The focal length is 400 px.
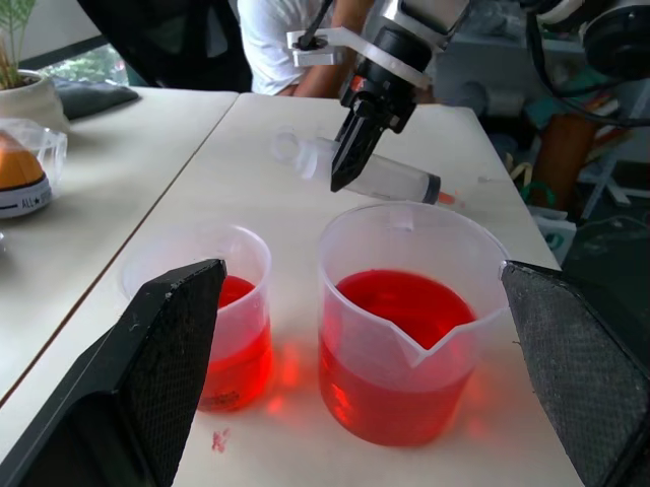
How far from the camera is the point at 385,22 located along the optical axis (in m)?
0.278

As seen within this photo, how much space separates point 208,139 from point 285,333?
345mm

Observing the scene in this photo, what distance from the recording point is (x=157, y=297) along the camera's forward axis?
72mm

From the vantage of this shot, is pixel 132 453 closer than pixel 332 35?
Yes

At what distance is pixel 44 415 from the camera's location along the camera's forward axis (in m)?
0.055

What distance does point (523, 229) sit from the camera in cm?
38.8

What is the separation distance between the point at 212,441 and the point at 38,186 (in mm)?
300

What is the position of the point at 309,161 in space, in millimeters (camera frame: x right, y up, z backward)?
(-12, 69, -322)

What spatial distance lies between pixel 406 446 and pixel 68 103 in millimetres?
603

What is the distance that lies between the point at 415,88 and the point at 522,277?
9.46 inches

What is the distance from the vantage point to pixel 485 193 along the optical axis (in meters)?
0.439

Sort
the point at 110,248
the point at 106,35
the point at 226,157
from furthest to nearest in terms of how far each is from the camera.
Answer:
the point at 106,35 > the point at 226,157 > the point at 110,248

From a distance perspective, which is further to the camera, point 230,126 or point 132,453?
point 230,126

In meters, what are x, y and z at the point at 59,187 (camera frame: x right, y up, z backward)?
(-0.272, 0.062, -0.406)

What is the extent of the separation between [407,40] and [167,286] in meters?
0.267

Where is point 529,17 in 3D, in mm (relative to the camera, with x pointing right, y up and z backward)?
(148, 166, -284)

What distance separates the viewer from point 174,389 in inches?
2.76

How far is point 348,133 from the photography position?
11.91 inches

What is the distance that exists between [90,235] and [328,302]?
27.4 centimetres

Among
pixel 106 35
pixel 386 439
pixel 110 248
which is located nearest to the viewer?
pixel 386 439

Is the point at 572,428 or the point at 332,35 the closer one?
the point at 572,428

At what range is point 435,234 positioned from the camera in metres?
0.228

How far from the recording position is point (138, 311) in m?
0.069
